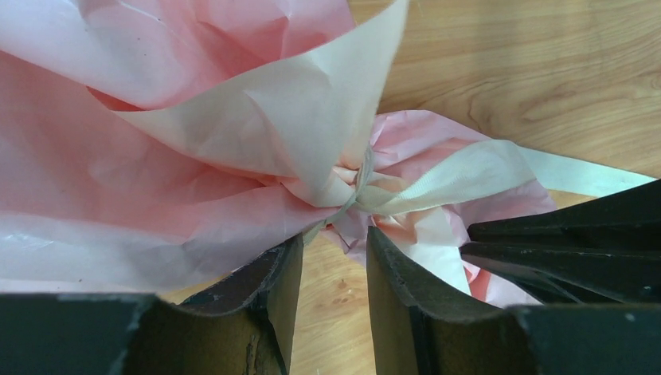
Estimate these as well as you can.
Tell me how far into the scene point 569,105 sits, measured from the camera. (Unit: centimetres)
roughly 23.0 centimetres
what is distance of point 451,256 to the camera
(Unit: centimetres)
roughly 15.0 centimetres
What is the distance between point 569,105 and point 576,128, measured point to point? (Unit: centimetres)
roughly 2.1 centimetres
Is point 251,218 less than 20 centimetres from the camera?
yes
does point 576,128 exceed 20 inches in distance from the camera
no
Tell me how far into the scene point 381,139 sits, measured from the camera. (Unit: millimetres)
roughly 155 millimetres
